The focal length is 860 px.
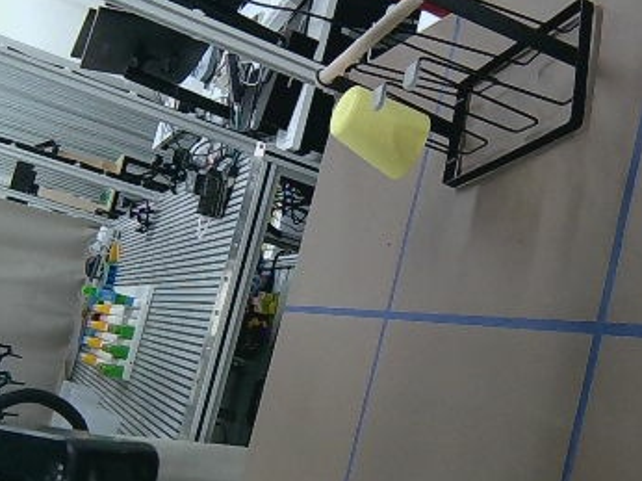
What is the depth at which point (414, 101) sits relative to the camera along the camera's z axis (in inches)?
45.68

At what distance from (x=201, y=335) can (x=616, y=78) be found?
4.759ft

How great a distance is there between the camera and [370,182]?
1.22m

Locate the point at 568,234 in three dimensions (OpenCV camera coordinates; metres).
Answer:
(0.216, -0.005, 0.734)

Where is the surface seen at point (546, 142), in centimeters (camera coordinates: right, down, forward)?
(21.5, -9.4, 80.8)

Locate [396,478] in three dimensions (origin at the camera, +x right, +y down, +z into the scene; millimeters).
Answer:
(80, 254, 897)

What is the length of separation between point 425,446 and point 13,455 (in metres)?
0.68

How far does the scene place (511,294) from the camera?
792mm

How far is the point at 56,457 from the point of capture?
211 millimetres

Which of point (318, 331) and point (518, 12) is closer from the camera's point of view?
point (518, 12)

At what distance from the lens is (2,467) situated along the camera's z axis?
0.22 metres

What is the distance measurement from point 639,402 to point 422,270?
0.41 metres

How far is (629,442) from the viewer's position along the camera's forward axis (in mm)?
589

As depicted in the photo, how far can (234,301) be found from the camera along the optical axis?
6.538ft

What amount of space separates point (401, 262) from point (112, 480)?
0.85 m

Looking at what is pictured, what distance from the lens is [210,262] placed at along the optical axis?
2.15 metres

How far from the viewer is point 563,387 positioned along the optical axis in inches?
26.77

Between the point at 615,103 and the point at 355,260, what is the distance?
52.4 cm

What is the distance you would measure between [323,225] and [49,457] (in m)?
1.13
